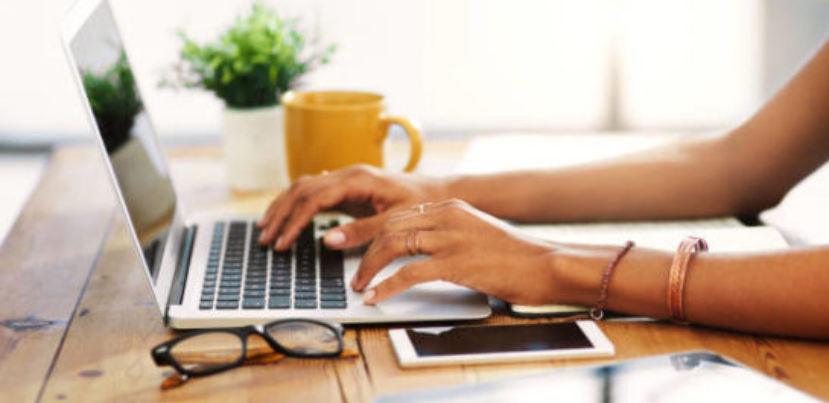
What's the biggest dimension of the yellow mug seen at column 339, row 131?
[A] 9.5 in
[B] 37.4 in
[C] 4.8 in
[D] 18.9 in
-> C
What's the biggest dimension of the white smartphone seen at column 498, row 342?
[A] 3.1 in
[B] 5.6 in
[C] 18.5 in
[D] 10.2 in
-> B
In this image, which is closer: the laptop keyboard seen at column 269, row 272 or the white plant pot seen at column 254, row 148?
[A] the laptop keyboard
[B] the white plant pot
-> A
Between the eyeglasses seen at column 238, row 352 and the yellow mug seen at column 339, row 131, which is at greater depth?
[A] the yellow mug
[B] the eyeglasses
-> A
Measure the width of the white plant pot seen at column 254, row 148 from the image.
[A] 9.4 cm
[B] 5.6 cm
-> B
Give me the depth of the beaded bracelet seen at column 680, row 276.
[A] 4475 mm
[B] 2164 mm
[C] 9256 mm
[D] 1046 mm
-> D
